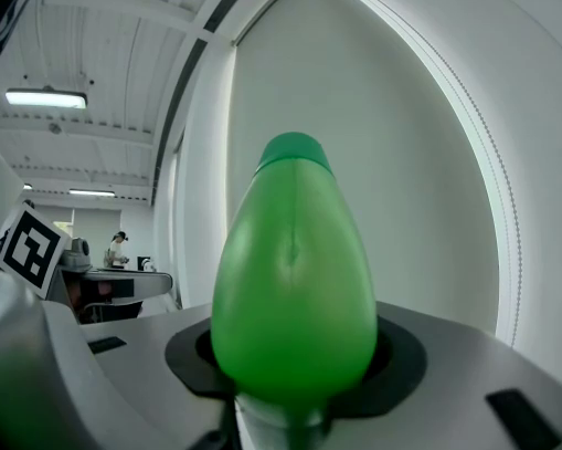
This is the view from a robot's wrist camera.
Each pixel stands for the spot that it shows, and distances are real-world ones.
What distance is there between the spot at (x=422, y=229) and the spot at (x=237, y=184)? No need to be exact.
Around 0.62 metres.
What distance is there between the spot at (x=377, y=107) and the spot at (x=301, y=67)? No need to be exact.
Around 0.32 metres.
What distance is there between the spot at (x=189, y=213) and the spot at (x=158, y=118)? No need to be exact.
Around 2.22 metres.
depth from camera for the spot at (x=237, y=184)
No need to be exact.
Around 0.66 metres.
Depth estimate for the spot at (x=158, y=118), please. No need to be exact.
Around 1.76 metres.
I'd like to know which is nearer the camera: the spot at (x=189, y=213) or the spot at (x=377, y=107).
The spot at (x=377, y=107).
